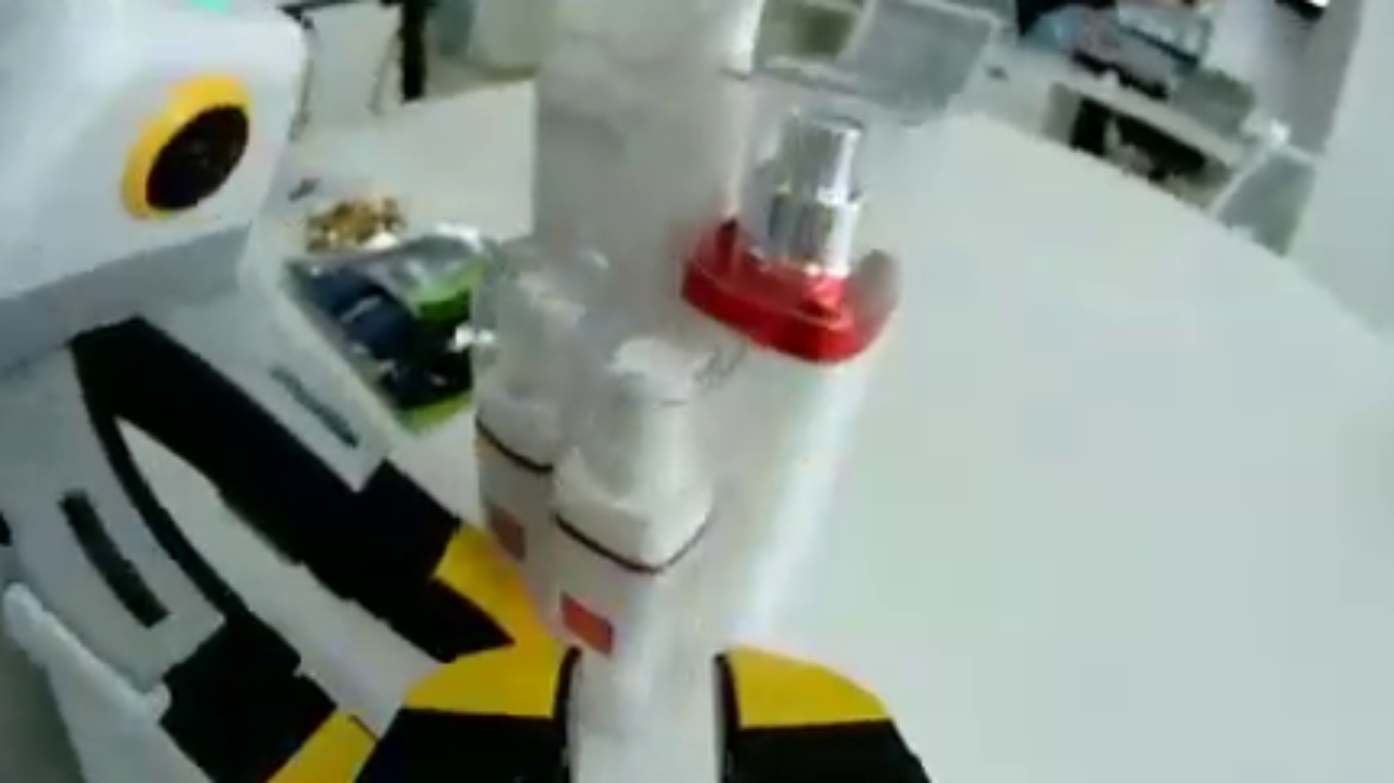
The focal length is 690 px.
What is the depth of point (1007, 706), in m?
0.179
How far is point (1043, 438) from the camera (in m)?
0.300
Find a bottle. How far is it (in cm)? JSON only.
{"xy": [629, 480], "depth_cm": 12.5}
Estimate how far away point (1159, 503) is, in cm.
26.4
